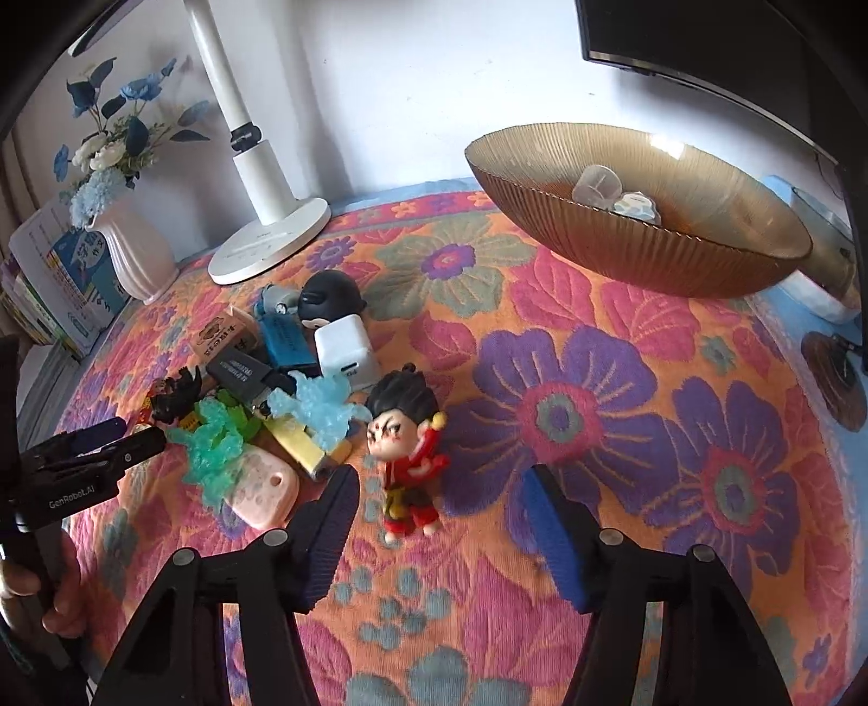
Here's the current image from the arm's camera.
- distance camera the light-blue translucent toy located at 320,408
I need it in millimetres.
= 136
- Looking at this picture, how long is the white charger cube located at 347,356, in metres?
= 0.037
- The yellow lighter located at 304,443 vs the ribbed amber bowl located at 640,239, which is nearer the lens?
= ribbed amber bowl
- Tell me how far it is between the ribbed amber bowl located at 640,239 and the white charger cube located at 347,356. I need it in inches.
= 5.5
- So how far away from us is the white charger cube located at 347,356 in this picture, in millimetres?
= 150
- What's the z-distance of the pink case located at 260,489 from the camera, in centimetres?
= 12.9
